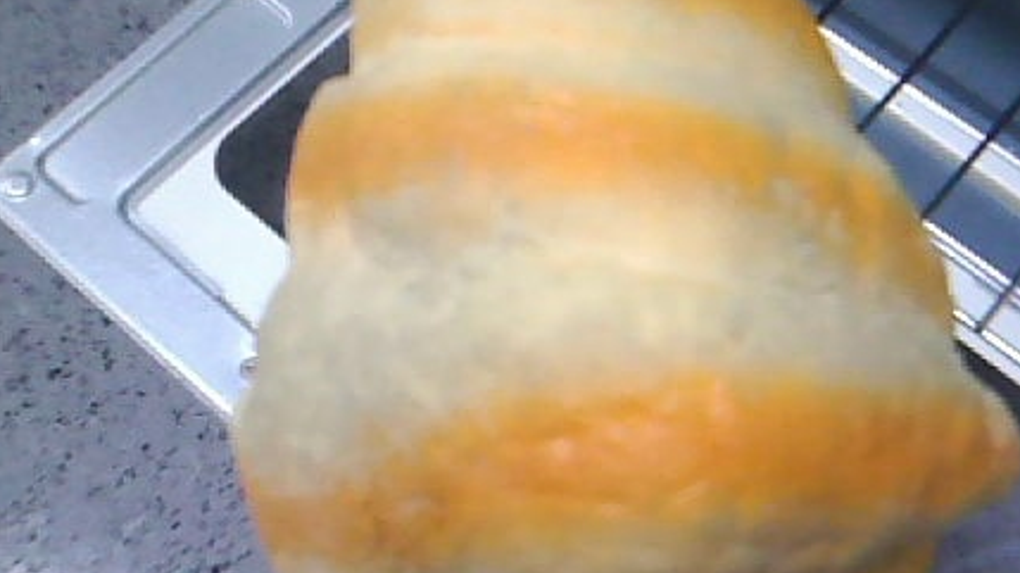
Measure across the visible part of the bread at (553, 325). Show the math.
Actual size ≈ 6.6 cm
Edge pixels: (245, 489), (875, 155)
Apparent size = √((875 − 245)² + (489 − 155)²) = 713 px
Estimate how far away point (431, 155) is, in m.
0.10
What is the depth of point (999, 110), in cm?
31.2
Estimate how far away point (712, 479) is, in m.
0.09
